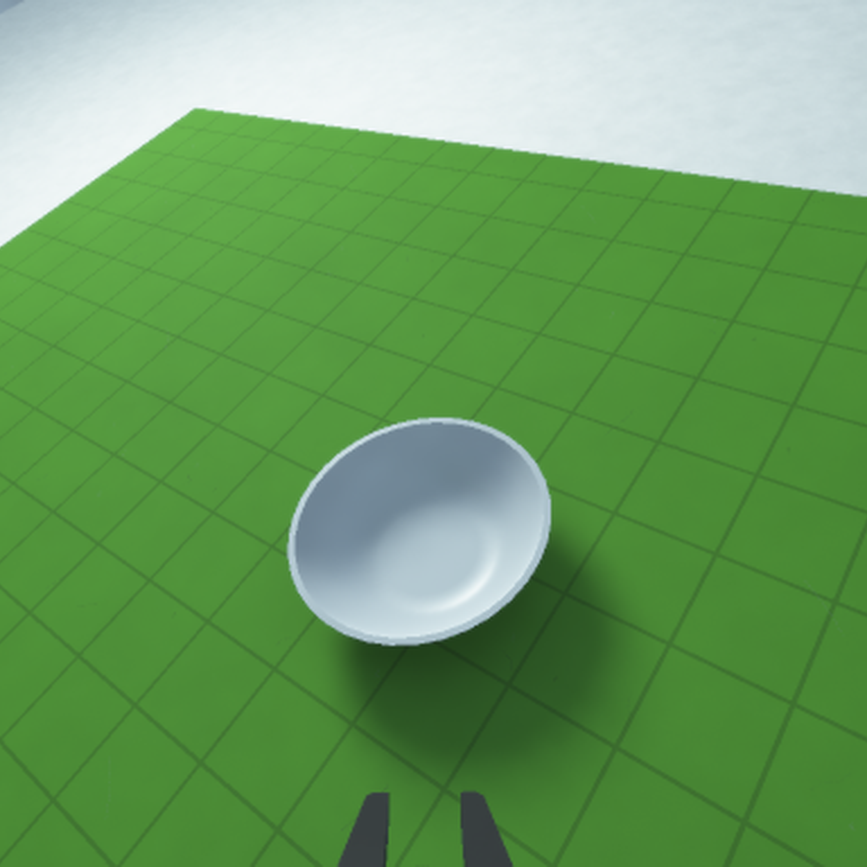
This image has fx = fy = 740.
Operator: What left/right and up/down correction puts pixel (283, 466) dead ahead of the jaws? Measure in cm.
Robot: 7.3 to the left, then 0.7 up
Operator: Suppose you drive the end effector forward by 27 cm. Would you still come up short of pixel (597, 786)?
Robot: no
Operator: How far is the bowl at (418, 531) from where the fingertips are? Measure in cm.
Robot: 21.3
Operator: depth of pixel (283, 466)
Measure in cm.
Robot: 38.7
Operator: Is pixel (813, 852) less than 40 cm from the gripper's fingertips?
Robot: yes
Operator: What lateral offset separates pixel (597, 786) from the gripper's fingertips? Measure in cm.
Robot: 5.9 to the right
